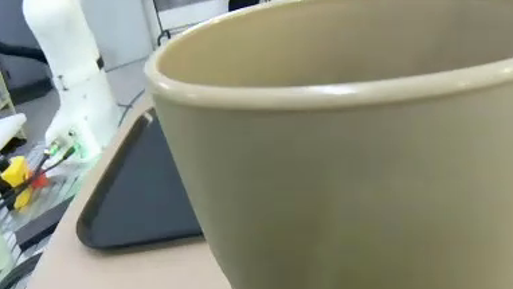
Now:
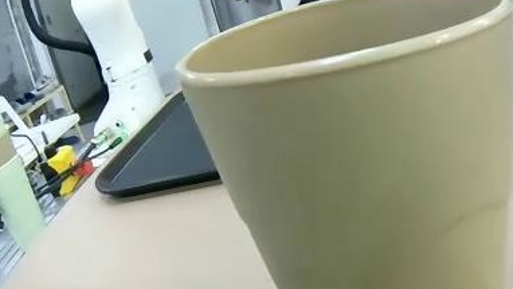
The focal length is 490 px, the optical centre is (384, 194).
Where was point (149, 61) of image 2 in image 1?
[101, 68]
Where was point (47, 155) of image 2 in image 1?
[0, 167]
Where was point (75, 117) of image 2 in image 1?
[21, 117]
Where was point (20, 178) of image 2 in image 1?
out of view
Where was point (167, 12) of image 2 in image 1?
out of view
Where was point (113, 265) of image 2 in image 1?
out of view
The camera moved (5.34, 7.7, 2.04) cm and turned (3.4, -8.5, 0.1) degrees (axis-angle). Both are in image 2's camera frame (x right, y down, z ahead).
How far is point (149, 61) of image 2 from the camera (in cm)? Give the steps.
Same point in image 1: (101, 68)
Lens distortion: too large to triangulate
Depth ≈ 90.4 cm
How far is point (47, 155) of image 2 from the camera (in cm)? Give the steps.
Same point in image 1: (0, 167)
Lens distortion: too large to triangulate
Depth ≈ 83.2 cm
